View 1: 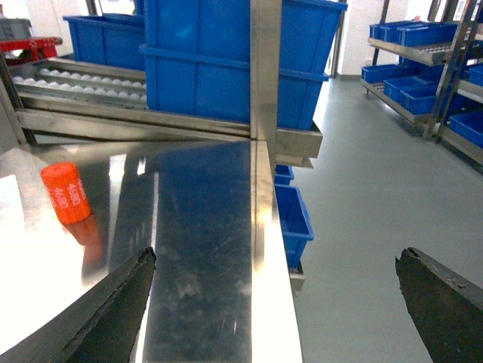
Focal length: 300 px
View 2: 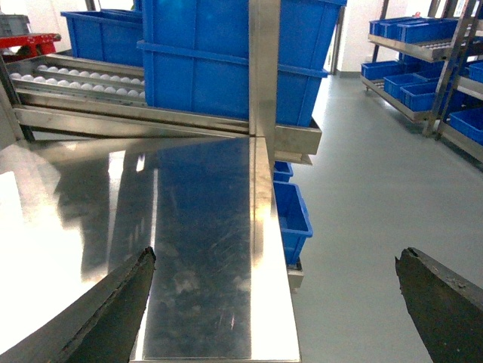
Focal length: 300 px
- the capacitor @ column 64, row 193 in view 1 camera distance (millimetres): 435
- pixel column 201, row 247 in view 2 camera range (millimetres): 408
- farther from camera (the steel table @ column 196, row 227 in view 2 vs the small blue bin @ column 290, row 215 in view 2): small blue bin
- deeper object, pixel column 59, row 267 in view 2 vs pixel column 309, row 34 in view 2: pixel column 309, row 34 in view 2
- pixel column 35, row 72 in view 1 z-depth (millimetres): 1054
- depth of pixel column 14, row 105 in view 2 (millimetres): 731
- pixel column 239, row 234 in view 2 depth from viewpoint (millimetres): 433
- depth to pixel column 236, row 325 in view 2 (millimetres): 308
